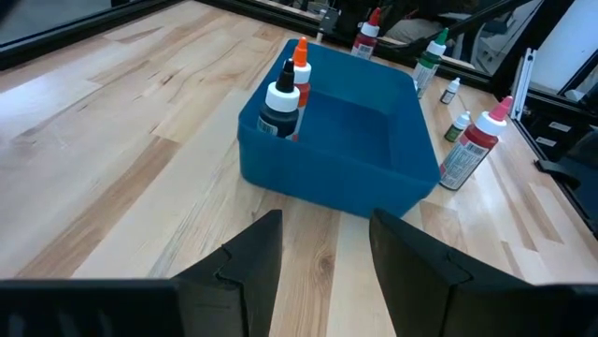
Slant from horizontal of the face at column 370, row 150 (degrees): 1
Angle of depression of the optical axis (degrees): 40
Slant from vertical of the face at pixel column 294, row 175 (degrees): 7
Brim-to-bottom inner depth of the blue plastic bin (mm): 66
